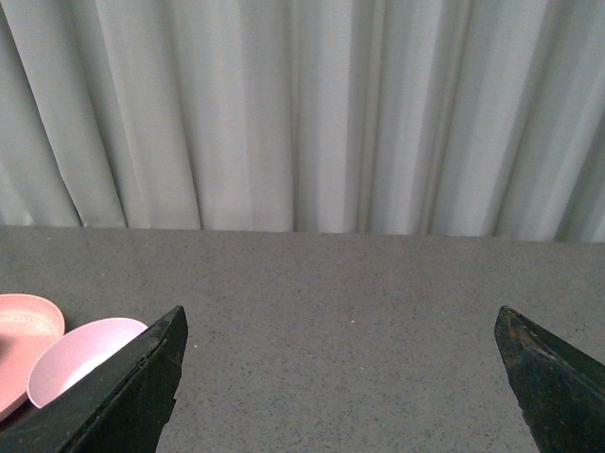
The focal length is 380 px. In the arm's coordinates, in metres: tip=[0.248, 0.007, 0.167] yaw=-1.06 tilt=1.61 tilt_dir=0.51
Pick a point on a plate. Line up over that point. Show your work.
Plate: at (89, 344)
Spot straight below the gripper: below the image
Error right in the image ≈ -0.260 m
Error up in the image ≈ 0.241 m
Image right, in the arm's axes = (cos(yaw), sin(yaw)) = (cos(-1.06), sin(-1.06)) = (0.489, -0.872)
Image up, in the arm's axes = (-sin(yaw), cos(yaw)) = (0.872, 0.489)
Move = error right × image right + error up × image up = -0.260 × (0.489, -0.872) + 0.241 × (0.872, 0.489) = (0.083, 0.345) m
Target = tip + move = (0.248, 0.007) + (0.083, 0.345) = (0.331, 0.352) m
Distance to move = √(0.083² + 0.345²) = 0.355 m
Lined up to begin with (within 0.02 m)? 0.355 ≥ 0.02, so no
